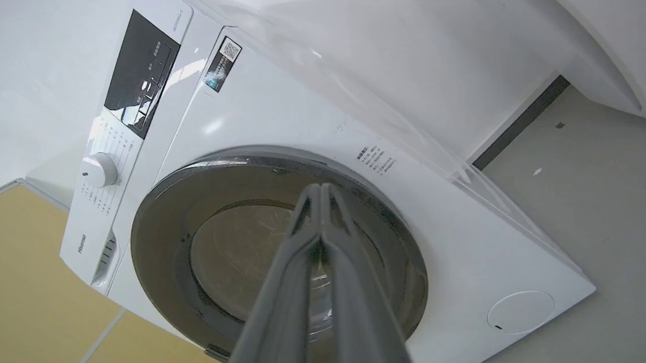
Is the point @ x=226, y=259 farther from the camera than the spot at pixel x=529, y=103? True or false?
false
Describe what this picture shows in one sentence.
A gripper points toward the closed round door of a white front-loading washing machine, seen at a tilted angle on a grey floor.
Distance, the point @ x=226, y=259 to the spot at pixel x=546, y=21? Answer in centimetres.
71.5
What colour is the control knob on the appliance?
The control knob is white.
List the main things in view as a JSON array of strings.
["washing machine", "round washing machine door", "control knob", "dark display panel", "sticker with a QR code", "gripper", "floor"]
